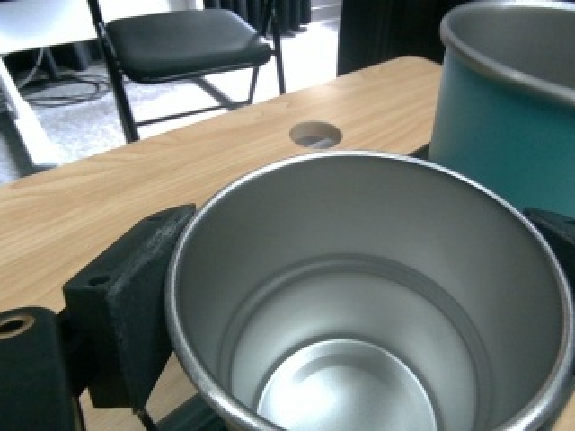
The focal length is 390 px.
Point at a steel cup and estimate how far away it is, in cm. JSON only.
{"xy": [371, 297], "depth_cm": 11.8}
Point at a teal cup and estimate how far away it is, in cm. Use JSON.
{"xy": [570, 117], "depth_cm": 8.8}
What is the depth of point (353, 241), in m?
0.113
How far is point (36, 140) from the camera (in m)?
1.310
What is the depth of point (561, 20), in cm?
14.1
